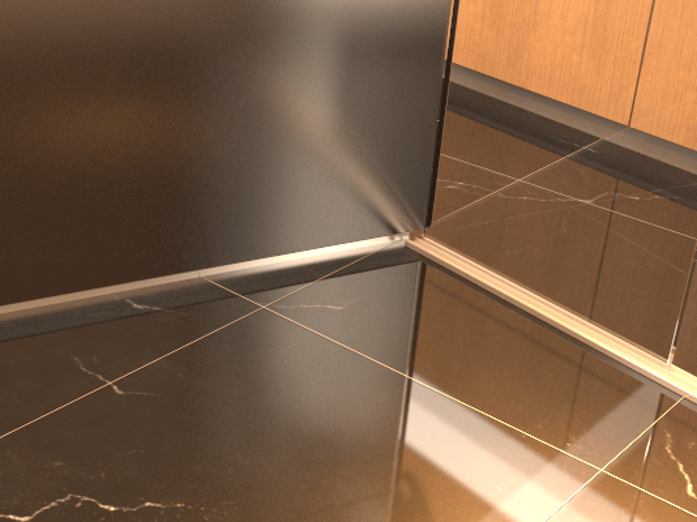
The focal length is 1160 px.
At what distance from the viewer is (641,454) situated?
267 cm

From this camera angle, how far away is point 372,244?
11.6 feet

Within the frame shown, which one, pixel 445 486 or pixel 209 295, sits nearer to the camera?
pixel 445 486

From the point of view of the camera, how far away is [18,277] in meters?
2.90

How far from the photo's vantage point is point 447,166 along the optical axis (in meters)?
3.39

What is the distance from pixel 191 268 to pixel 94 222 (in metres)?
0.33

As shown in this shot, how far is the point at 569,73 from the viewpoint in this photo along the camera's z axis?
9.78 ft

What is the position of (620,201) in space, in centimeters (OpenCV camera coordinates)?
(67, -15, 296)

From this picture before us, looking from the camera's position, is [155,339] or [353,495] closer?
[353,495]

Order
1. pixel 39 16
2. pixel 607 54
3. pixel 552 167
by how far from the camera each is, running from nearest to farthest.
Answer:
1. pixel 39 16
2. pixel 607 54
3. pixel 552 167

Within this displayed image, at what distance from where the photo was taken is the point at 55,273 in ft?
9.69

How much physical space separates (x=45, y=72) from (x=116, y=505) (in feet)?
3.45

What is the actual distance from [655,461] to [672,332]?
408mm

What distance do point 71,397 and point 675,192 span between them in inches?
59.4

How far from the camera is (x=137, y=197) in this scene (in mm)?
2984

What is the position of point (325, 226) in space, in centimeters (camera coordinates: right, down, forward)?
(-7, -10, 334)

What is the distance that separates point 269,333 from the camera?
3010mm

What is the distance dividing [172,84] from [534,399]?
118 cm

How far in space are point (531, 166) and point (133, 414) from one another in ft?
4.14

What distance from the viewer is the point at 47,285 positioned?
2.96 metres

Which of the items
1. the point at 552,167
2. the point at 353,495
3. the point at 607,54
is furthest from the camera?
the point at 552,167

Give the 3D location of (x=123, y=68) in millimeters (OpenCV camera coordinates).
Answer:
(-553, -474, 2807)
